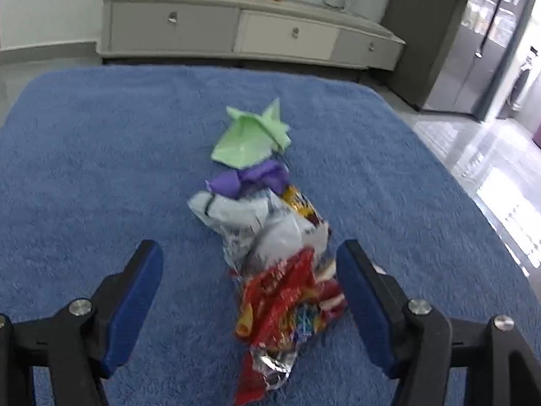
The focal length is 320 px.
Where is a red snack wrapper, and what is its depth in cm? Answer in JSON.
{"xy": [281, 308], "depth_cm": 15.8}
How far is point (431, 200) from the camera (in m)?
0.344
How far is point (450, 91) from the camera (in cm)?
186.1
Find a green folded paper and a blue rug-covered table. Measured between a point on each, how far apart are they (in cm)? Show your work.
Green folded paper: at (250, 138), depth ≈ 30.7 cm
Blue rug-covered table: at (75, 174), depth ≈ 26.2 cm
Gap in the image plane ≈ 16.6 cm
Depth gap = 30.7 − 26.2 = 4.5 cm
Straight-line distance = √(gap in the image plane² + depth gap²) = √(16.6² + 4.5²) = 17.2 cm
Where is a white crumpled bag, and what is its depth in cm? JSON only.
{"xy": [255, 226], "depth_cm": 20.8}
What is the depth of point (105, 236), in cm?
22.3
